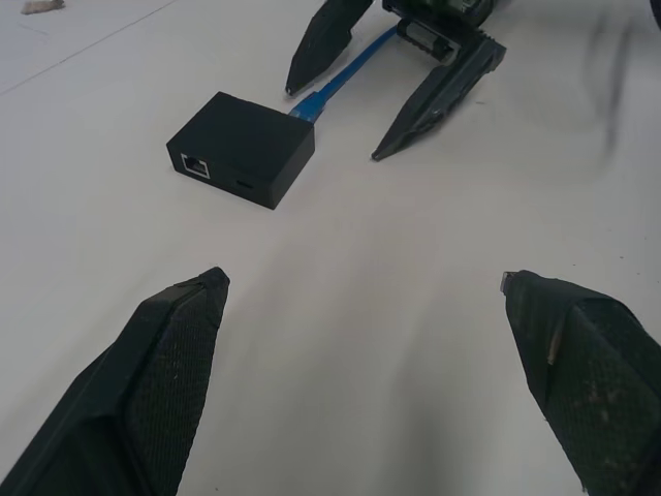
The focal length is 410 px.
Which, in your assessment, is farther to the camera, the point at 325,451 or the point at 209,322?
the point at 325,451

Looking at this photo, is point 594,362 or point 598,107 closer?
point 594,362

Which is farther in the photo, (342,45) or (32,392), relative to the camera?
(342,45)

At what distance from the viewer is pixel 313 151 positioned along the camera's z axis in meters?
0.208

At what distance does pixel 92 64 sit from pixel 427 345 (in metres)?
0.260

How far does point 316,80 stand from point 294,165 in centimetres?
8.0

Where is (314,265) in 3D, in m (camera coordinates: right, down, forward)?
(-0.007, 0.007, 0.173)

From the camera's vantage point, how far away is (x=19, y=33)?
26.9cm

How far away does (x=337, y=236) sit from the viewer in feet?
0.596

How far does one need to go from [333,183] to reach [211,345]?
0.124 meters

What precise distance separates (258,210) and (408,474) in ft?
0.406

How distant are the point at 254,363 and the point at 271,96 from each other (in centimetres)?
15.7

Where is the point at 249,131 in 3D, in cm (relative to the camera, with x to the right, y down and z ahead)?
(-3.9, -5.7, 19.6)

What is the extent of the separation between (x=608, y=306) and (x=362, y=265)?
0.108 meters

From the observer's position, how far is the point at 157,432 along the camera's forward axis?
0.064m

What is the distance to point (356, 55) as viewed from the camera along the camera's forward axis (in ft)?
0.844

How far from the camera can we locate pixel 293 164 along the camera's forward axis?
194 millimetres

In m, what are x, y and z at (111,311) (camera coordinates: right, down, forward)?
(-0.086, 0.024, 0.159)

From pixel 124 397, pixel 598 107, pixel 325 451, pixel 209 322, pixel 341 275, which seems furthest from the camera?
pixel 598 107

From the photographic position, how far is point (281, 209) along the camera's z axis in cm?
19.0

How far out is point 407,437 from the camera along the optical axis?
0.442 feet

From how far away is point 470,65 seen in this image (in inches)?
7.91

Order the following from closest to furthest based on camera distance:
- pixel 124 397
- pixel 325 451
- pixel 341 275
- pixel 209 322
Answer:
pixel 124 397 → pixel 209 322 → pixel 325 451 → pixel 341 275
